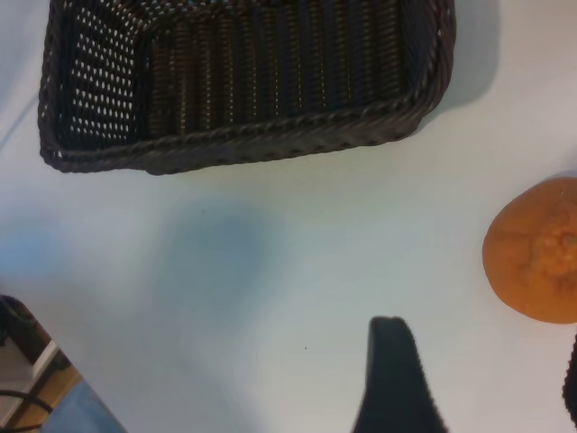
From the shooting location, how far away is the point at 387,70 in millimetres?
378

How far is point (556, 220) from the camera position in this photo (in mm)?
263

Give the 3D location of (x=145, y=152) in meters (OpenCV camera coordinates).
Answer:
(-0.108, -0.039, 0.344)

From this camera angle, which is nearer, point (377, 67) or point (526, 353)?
point (526, 353)

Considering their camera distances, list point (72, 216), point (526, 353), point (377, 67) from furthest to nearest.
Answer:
point (72, 216), point (377, 67), point (526, 353)

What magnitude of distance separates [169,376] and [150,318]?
5.4 centimetres

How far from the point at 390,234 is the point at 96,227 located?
29.1 centimetres

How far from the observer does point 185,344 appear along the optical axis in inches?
15.91

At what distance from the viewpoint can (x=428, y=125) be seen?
0.367m

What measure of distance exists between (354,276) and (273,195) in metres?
0.102

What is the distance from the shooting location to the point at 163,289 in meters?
0.425

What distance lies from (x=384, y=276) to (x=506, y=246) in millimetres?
100

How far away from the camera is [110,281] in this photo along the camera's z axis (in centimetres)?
44.5

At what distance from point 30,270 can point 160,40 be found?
0.266 meters

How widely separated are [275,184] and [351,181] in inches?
2.72

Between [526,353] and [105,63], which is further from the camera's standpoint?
[105,63]

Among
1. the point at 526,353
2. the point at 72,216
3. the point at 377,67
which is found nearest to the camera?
the point at 526,353

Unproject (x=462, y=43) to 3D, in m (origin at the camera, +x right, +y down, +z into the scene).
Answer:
(0.132, -0.125, 0.361)

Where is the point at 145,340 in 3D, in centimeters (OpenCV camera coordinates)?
(-13.0, 12.0, 41.7)

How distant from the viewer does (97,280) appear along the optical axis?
0.449m

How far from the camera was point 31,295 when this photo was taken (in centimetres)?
46.7

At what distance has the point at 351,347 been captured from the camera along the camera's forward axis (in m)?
0.359
